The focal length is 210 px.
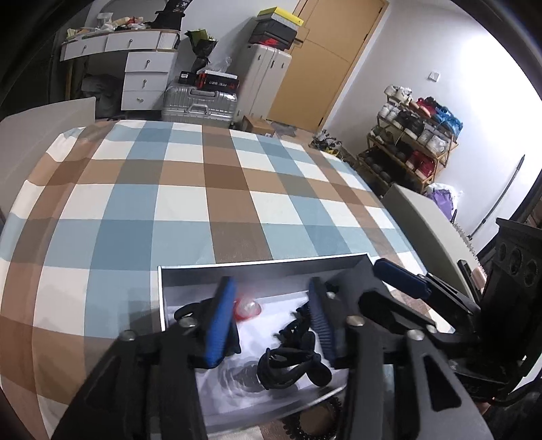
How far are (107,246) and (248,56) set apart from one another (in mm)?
1628

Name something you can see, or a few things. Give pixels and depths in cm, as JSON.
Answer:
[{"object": "shallow white box", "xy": [264, 271], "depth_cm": 14.6}, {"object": "checked bedspread", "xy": [210, 190], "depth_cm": 26.5}, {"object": "white dresser", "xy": [142, 78], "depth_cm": 91.9}, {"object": "shoe rack", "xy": [413, 142], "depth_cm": 117.1}]

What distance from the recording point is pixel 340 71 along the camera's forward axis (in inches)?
66.59

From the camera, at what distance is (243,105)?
133.1 centimetres

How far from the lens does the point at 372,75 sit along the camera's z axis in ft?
5.117

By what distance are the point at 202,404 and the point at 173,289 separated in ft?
0.296

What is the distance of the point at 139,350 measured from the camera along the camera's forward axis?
0.059 meters

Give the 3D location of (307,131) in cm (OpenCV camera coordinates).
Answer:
(43.0, -119.5, 225.4)

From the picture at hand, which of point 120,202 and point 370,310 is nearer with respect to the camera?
point 370,310

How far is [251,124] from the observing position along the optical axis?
50.50 inches

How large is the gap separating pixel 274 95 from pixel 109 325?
1672mm

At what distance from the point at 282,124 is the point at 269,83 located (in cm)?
85.3

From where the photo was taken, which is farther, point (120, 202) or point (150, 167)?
point (150, 167)

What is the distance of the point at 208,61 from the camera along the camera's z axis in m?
1.216

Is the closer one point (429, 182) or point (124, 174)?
point (124, 174)

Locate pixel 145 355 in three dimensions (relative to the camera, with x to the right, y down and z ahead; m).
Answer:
(-0.048, 0.047, 0.059)

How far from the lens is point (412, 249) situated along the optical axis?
0.379 meters

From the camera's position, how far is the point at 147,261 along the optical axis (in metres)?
0.167
